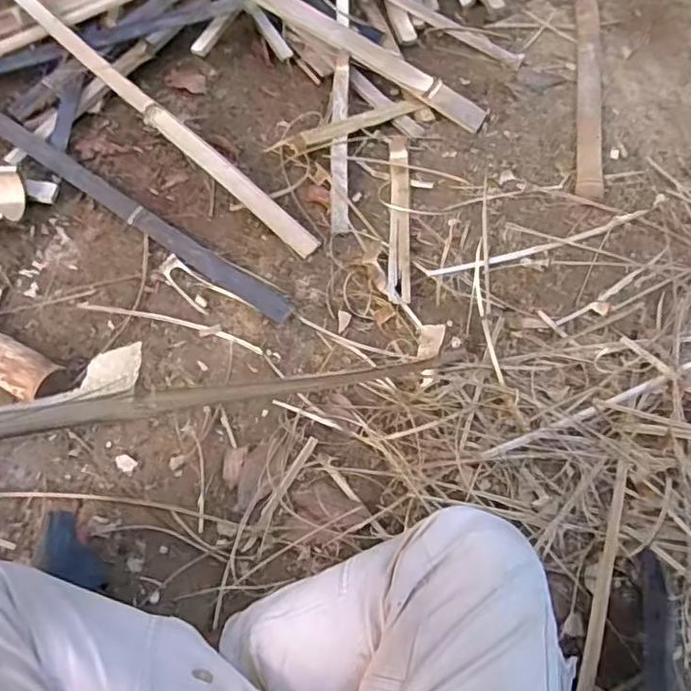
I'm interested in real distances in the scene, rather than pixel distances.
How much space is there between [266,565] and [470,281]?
496 millimetres

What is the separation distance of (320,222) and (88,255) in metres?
0.36

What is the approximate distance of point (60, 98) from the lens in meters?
1.02

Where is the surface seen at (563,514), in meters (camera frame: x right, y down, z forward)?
(0.262, 0.203, 0.686)

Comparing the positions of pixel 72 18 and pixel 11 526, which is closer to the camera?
pixel 11 526

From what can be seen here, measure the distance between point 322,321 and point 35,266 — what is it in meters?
0.45

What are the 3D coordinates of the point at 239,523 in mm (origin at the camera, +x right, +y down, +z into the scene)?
(-129, 217, 705)

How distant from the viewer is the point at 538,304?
2.842 ft

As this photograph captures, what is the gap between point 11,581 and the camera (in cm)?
49.3

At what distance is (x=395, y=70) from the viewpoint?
1.06 m

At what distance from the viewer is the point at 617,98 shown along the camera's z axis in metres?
1.08

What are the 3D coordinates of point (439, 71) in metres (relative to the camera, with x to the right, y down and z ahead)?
(0.180, -0.522, 1.126)

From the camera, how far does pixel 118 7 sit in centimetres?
106.8

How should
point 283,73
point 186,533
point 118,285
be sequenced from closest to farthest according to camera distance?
point 186,533 → point 118,285 → point 283,73

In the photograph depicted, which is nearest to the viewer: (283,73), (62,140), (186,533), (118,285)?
(186,533)

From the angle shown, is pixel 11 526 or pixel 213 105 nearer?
pixel 11 526

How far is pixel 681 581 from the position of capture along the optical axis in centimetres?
66.8

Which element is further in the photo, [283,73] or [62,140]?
[283,73]

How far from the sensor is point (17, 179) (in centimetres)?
92.2

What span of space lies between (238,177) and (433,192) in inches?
12.45

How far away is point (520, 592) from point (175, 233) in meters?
0.71

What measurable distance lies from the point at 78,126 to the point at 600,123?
906mm

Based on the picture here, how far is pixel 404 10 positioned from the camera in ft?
3.83
